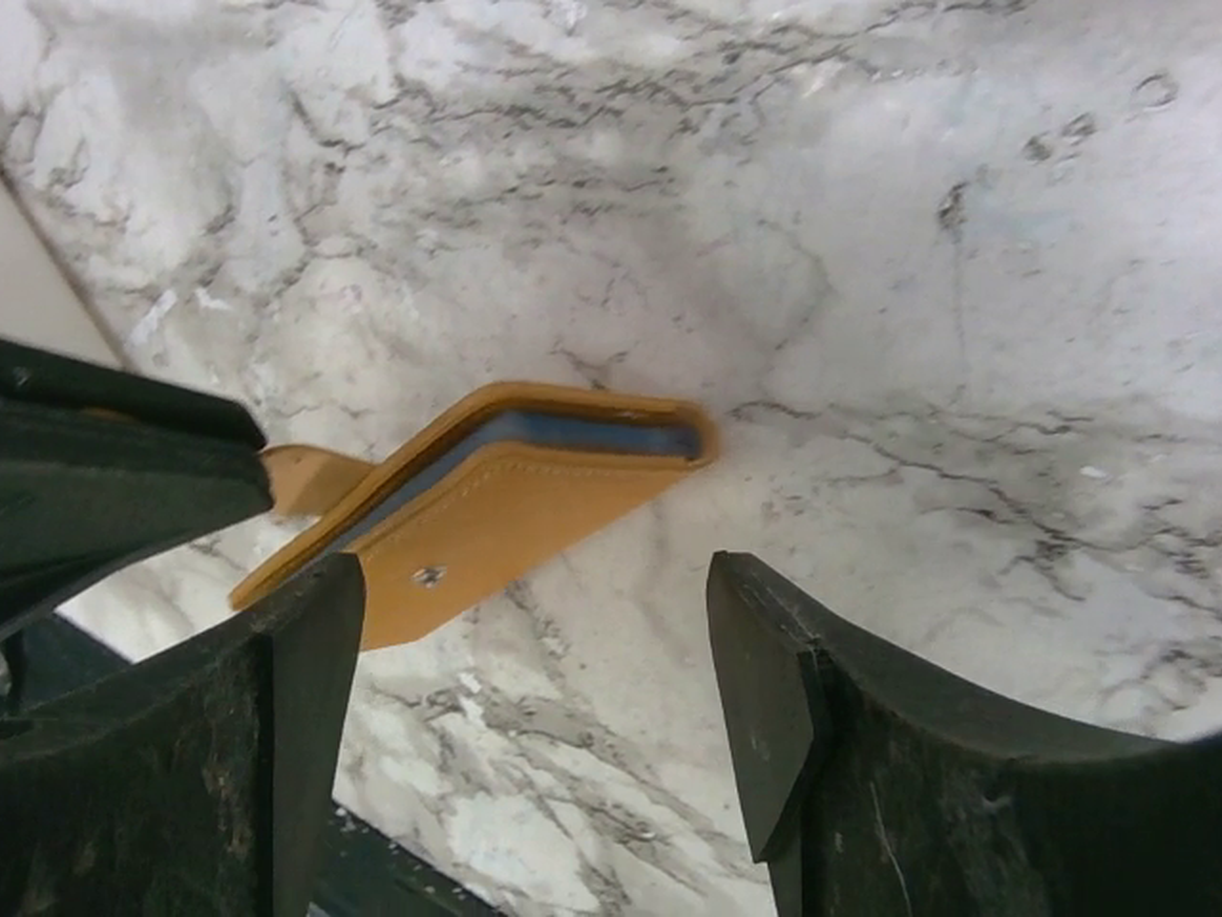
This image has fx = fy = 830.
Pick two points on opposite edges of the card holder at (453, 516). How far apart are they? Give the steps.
Physical size ≈ 10.7 cm
Opposite edges: (256, 569), (714, 435)
Size in the image = √((714 - 256)² + (569 - 435)²) = 477 px
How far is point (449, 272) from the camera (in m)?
0.23
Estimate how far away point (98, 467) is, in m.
0.12
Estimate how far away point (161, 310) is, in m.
0.29
